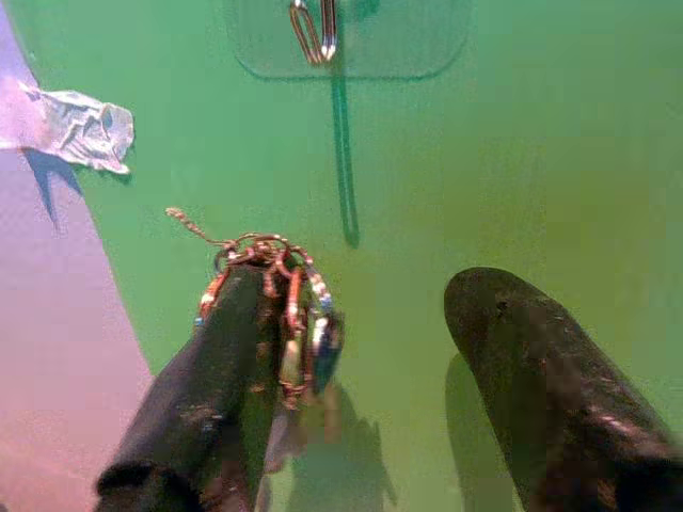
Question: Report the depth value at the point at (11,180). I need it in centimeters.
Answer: 15.3 centimeters

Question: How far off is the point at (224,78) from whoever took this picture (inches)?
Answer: 4.4 inches

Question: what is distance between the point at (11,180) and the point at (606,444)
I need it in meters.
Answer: 0.187 meters

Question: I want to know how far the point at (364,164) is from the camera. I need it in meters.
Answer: 0.114 meters

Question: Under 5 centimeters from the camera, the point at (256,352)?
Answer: no

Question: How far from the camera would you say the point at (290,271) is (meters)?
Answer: 0.111 meters

